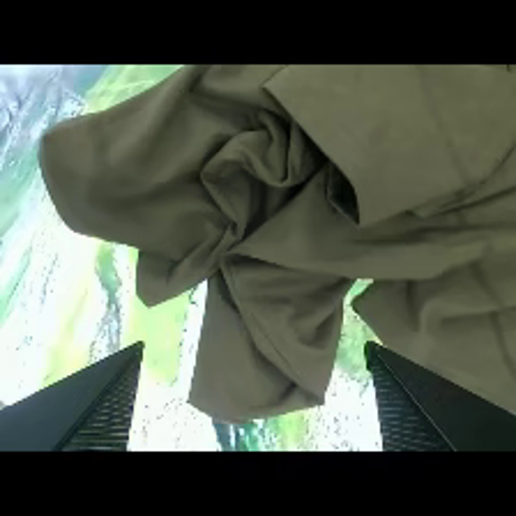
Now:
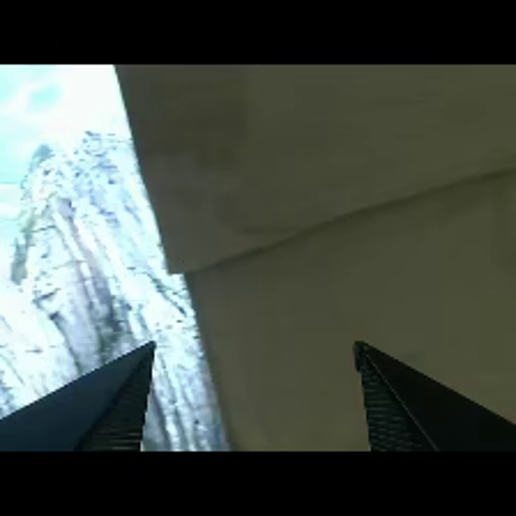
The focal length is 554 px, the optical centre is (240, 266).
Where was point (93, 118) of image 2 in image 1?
out of view
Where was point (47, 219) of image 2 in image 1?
out of view
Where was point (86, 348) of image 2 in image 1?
out of view
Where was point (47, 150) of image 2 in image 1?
out of view
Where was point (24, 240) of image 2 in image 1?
out of view
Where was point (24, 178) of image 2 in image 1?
out of view
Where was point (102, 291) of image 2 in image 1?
out of view
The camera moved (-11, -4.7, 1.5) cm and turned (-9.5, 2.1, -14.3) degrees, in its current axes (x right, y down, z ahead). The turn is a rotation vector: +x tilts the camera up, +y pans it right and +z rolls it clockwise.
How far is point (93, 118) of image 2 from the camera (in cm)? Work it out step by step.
In image 1: out of view, so can't triangulate
Depth ≈ 35.3 cm
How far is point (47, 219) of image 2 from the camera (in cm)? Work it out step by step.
In image 1: out of view, so can't triangulate
Depth ≈ 35.2 cm
